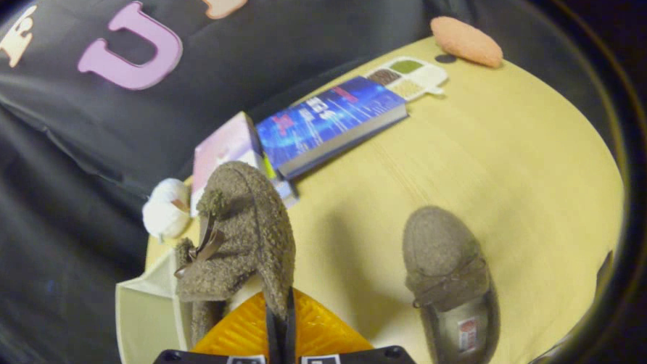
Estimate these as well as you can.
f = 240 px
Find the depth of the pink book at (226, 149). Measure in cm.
44.8 centimeters
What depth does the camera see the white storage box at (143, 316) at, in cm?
23.8 centimeters
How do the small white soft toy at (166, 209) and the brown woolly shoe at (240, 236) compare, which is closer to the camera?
the brown woolly shoe
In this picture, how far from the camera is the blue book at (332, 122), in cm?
41.7 centimeters
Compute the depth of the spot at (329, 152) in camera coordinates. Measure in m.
0.403 meters
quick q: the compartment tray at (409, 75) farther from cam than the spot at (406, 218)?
yes
